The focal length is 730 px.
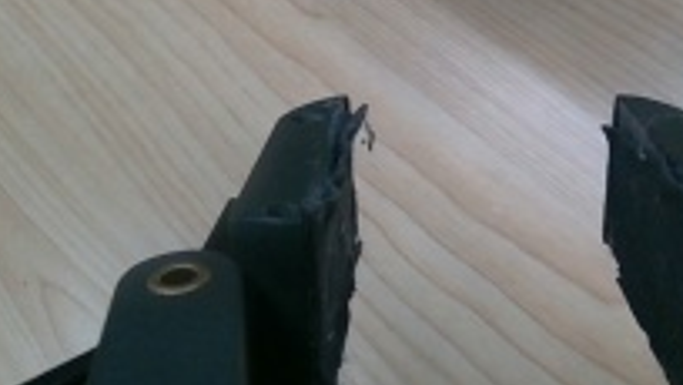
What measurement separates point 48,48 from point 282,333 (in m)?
0.239

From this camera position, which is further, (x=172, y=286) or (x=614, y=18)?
(x=614, y=18)

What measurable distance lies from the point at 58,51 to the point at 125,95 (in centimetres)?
3.9

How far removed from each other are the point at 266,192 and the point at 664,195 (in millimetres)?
44

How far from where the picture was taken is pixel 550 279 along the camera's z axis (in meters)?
0.192

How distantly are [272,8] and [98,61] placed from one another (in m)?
0.071

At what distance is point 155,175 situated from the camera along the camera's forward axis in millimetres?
251

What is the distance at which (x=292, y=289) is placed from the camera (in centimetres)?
7.7

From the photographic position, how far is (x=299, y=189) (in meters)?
0.079

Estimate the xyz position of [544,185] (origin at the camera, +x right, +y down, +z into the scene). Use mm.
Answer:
(56, -2, 197)

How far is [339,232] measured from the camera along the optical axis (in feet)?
0.286

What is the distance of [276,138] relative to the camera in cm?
9.2

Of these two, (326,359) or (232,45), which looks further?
(232,45)

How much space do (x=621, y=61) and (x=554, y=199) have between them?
0.043 metres

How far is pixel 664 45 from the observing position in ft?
0.624

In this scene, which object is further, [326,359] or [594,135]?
[594,135]

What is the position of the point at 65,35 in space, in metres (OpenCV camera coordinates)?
(-0.103, -0.060, 0.281)

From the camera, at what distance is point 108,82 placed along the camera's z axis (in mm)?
267

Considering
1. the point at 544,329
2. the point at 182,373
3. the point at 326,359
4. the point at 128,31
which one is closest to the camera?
the point at 182,373

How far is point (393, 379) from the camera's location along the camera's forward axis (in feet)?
0.673

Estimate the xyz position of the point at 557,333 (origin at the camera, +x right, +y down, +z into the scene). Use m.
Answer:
(0.057, 0.037, 0.189)

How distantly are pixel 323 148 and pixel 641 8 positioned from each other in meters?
0.145

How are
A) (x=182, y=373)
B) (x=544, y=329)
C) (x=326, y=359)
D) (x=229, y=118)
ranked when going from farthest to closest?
(x=229, y=118) > (x=544, y=329) > (x=326, y=359) > (x=182, y=373)
